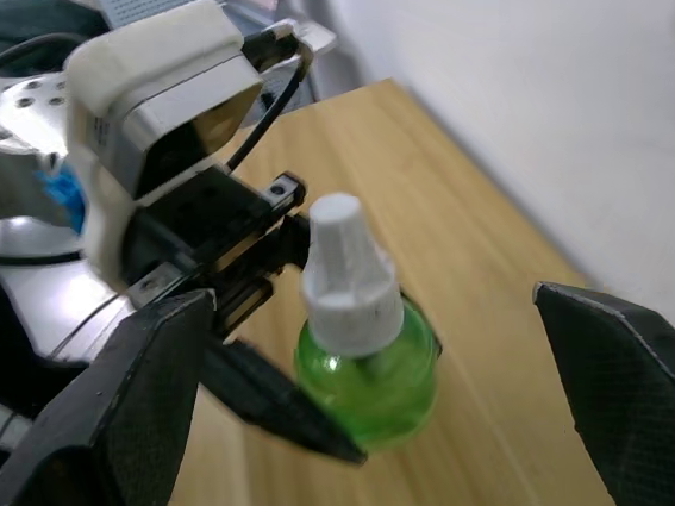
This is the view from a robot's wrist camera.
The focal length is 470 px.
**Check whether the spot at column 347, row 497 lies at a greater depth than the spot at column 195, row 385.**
Yep.

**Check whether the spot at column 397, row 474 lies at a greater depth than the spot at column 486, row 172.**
Nope.

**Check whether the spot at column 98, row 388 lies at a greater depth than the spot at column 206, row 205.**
Nope.

